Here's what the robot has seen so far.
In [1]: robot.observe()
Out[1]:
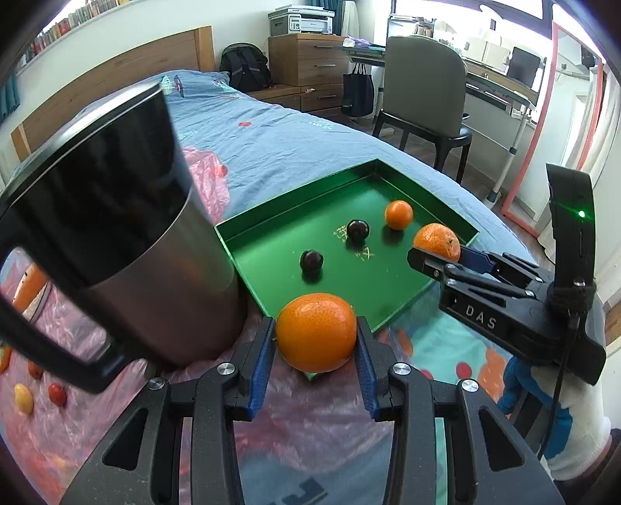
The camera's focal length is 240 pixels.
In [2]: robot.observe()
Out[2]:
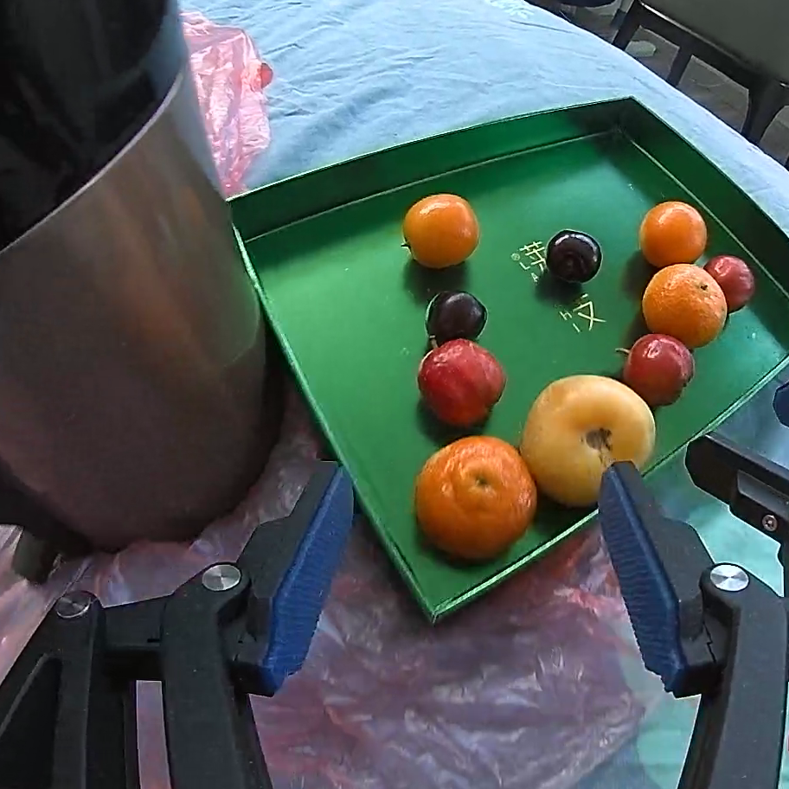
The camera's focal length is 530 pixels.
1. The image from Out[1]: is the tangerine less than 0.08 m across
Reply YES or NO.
YES
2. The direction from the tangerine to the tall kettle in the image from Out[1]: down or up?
up
